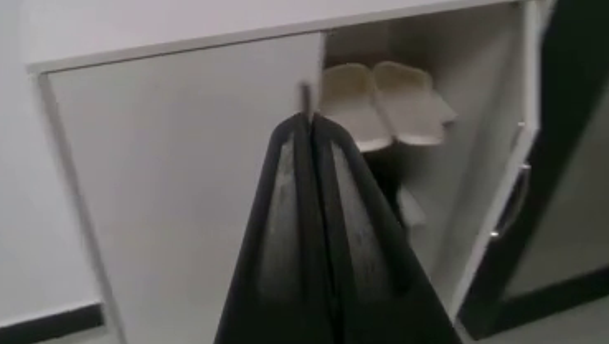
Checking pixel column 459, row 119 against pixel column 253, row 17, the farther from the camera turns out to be pixel column 459, row 119.
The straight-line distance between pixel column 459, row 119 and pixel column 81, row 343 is 30.5 in.
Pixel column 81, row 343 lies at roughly 39.0 in from the camera.
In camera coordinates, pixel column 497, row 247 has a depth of 36.0 in.
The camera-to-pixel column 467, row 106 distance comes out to 27.0 in.
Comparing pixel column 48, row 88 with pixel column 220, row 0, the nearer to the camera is pixel column 48, row 88.
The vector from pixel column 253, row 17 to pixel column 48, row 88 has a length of 6.6 in.
